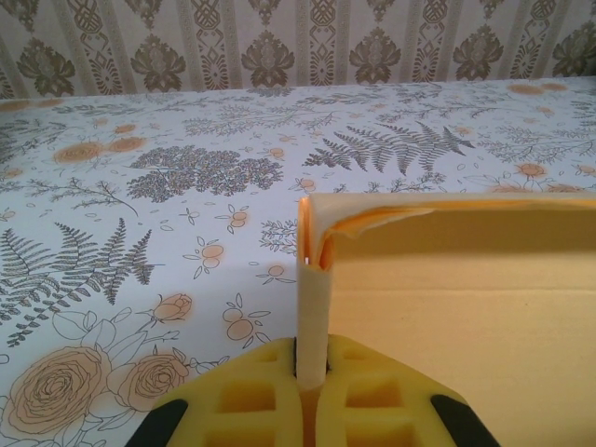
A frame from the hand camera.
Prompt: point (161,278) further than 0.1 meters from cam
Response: Yes

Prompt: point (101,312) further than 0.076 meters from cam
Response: Yes

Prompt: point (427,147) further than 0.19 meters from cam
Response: Yes

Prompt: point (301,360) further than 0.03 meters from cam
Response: Yes

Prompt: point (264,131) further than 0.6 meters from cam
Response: No

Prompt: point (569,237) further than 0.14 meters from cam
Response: No

